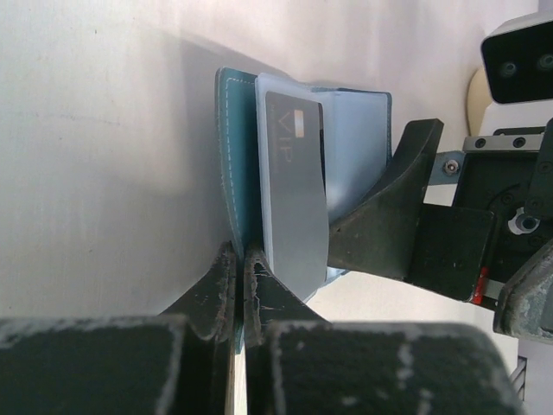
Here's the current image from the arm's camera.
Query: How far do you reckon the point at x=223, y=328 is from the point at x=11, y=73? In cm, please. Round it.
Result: Estimated: 9 cm.
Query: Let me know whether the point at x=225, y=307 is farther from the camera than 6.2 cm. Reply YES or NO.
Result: YES.
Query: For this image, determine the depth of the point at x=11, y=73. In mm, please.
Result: Estimated at 90 mm.
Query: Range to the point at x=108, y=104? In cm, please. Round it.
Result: I'd estimate 11 cm.
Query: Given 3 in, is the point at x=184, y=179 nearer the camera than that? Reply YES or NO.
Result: NO.
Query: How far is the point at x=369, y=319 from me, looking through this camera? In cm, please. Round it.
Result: Maybe 25 cm.
